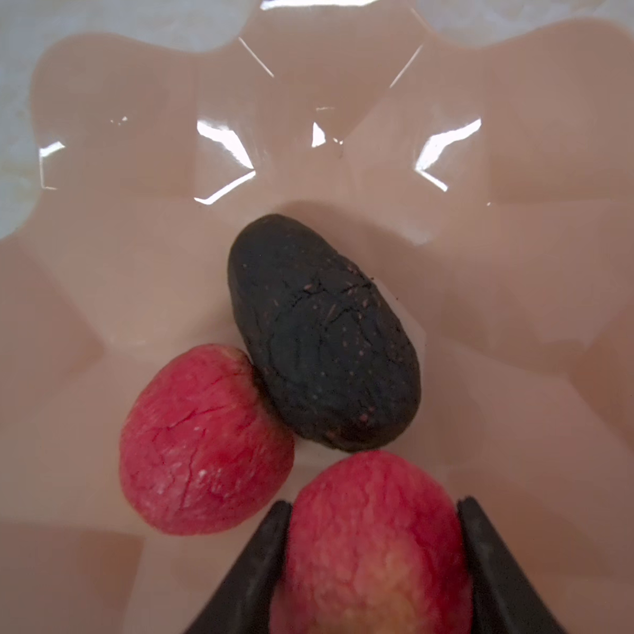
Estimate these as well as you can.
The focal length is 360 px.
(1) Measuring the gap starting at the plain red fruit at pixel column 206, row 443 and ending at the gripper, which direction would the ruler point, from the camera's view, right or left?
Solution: Right.
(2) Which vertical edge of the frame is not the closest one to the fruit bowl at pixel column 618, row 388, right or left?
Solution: Left.
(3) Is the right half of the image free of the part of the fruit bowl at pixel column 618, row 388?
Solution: No.
